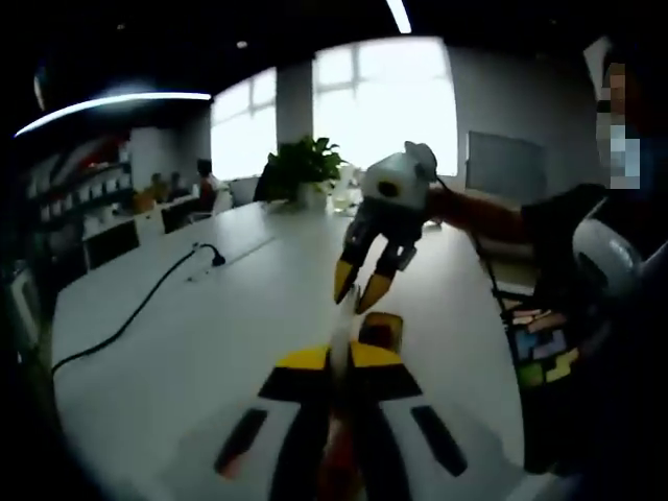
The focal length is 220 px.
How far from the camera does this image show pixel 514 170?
6.046ft

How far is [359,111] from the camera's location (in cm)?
236.2

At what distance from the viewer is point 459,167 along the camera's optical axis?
2.199m

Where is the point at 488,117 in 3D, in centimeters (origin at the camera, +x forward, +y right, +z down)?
(179.4, 177.7, -155.8)

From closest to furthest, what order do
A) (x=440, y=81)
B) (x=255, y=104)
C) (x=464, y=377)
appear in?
(x=464, y=377), (x=440, y=81), (x=255, y=104)

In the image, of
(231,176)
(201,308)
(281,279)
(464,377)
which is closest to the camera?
(464,377)

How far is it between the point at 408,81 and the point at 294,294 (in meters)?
2.850

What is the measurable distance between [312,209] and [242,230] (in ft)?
1.172

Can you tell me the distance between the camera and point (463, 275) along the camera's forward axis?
1.274ft

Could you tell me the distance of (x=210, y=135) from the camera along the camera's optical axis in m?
3.314

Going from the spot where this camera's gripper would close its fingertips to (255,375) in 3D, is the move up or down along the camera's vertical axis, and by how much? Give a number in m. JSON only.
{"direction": "down", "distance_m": 0.092}

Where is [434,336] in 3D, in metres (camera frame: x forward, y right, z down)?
(0.248, 0.123, 0.115)

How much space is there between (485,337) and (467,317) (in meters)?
0.048

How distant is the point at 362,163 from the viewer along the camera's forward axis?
260.3 centimetres

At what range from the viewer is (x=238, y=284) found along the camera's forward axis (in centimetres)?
39.1

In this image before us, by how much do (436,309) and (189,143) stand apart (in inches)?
210.96

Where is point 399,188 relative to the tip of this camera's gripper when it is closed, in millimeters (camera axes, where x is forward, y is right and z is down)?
(89, 63, -112)

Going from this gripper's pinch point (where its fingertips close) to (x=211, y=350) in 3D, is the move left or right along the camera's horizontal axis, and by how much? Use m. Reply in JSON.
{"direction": "left", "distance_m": 0.167}

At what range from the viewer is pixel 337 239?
2.025ft

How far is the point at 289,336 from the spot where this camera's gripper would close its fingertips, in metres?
0.167

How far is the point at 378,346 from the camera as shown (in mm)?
219

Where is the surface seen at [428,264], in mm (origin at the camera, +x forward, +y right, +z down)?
(446, 192, 36)

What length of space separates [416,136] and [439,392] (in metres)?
2.699

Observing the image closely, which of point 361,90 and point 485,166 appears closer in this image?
point 485,166

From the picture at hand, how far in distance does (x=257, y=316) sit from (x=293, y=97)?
124.40 inches

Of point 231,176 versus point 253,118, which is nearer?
point 253,118

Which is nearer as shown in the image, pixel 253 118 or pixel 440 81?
pixel 440 81
